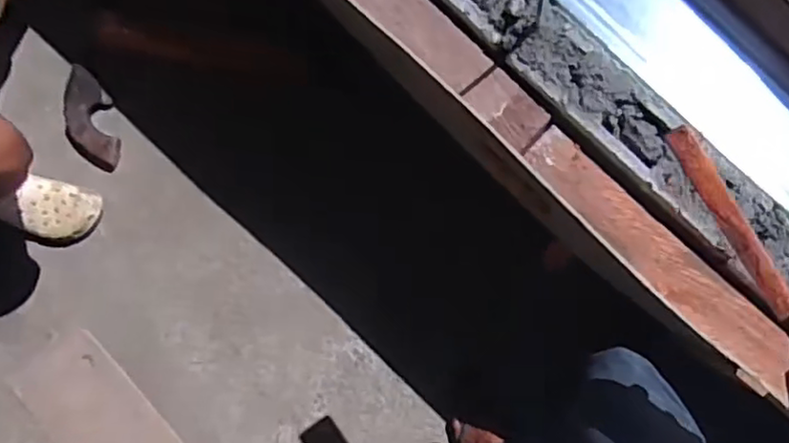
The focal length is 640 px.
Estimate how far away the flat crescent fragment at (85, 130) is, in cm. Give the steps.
Edge pixels: (78, 64), (100, 170)
Physical span ≈ 20.2 cm
Span in pixels = √((100 - 78)² + (170 - 64)²) = 108 px
Depth = focal length × physical span / span in pixels = 640 × 20.2 / 108 = 119.7 cm
